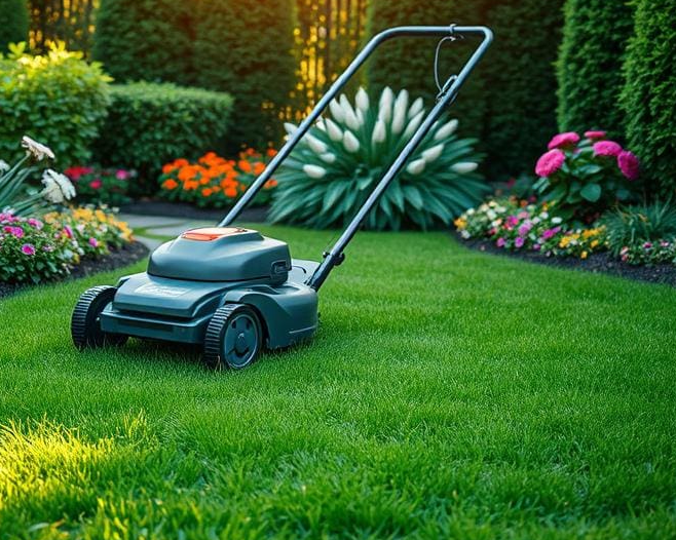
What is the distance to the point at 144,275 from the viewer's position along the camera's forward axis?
4.32 m

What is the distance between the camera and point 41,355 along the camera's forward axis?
419 centimetres

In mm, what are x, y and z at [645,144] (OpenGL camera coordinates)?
(2133, 877, -6892)

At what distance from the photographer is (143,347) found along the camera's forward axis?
446 centimetres

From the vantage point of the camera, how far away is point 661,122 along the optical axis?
665cm

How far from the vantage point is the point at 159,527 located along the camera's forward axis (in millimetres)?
2565

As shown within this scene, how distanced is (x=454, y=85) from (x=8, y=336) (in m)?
2.52

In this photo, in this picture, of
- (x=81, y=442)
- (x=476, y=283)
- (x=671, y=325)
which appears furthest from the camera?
(x=476, y=283)

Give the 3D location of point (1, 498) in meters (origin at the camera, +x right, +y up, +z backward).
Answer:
(-0.93, -0.64, -2.69)

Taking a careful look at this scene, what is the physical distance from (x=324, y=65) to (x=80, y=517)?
30.8 ft

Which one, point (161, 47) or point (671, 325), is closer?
point (671, 325)

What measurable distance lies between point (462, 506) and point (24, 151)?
655 centimetres

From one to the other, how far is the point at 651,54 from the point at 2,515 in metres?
5.55

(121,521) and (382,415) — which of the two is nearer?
(121,521)

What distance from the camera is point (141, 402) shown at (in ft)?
11.7

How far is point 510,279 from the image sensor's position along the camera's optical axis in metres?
6.17

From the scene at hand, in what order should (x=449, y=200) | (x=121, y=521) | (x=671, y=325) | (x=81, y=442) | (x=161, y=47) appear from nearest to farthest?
(x=121, y=521) < (x=81, y=442) < (x=671, y=325) < (x=449, y=200) < (x=161, y=47)

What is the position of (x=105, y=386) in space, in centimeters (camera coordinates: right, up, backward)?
(-90, -45, -374)

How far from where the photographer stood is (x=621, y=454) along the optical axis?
10.6 ft

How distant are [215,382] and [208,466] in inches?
34.0

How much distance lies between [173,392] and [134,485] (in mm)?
870

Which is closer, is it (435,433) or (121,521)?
(121,521)

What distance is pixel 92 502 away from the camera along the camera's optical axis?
2715mm
